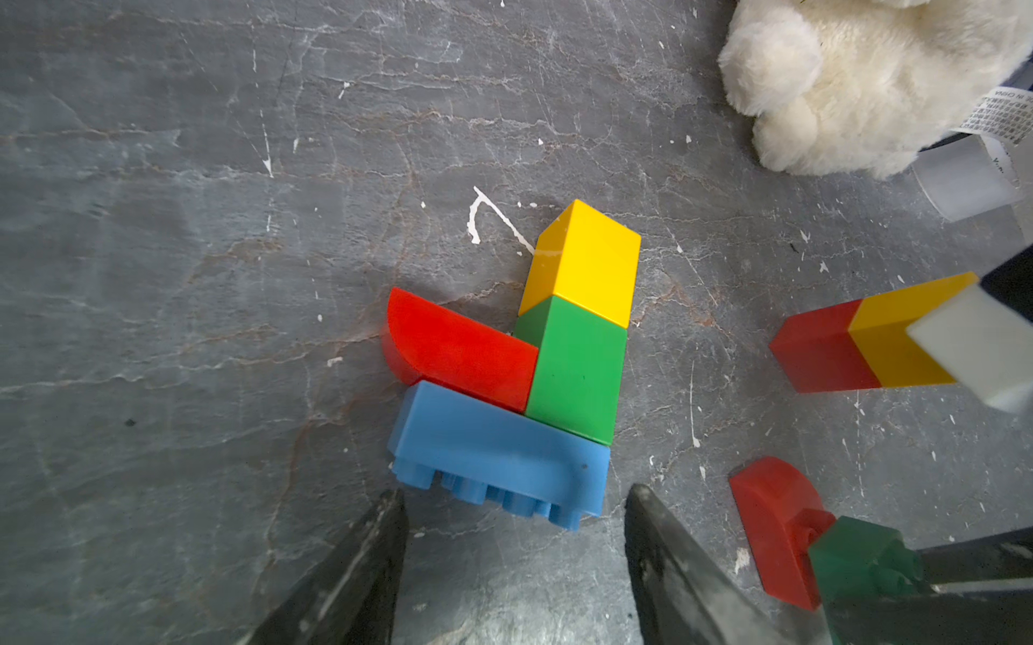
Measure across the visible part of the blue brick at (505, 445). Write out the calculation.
True size ≈ 2.7 cm
Opposite edges: (487, 499), (516, 414)
Size in pixels = √((516 − 487)² + (499 − 414)²) = 90 px
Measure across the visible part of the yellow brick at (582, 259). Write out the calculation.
True size ≈ 3.7 cm
Opposite edges: (576, 304), (590, 206)
Size in pixels = √((590 − 576)² + (304 − 206)²) = 99 px
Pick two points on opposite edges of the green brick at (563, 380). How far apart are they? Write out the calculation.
True size ≈ 3.8 cm
Opposite edges: (557, 427), (574, 305)
Size in pixels = √((574 − 557)² + (427 − 305)²) = 123 px
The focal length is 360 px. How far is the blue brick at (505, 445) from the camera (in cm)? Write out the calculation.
Distance from the camera = focal length × true size / size in pixels = 360 × 2.7 / 90 = 10.8 cm
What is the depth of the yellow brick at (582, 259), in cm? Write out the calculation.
Distance from the camera = focal length × true size / size in pixels = 360 × 3.7 / 99 = 13.5 cm
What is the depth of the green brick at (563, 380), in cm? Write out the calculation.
Distance from the camera = focal length × true size / size in pixels = 360 × 3.8 / 123 = 11.1 cm
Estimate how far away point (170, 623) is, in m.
0.090
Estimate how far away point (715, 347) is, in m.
0.191
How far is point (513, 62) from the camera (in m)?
0.185
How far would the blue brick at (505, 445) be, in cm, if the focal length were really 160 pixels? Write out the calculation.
Distance from the camera = focal length × true size / size in pixels = 160 × 2.7 / 90 = 4.8 cm
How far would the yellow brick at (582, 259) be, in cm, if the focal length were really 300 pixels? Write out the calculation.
Distance from the camera = focal length × true size / size in pixels = 300 × 3.7 / 99 = 11.2 cm
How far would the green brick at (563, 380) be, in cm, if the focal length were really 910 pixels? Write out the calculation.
Distance from the camera = focal length × true size / size in pixels = 910 × 3.8 / 123 = 28.1 cm
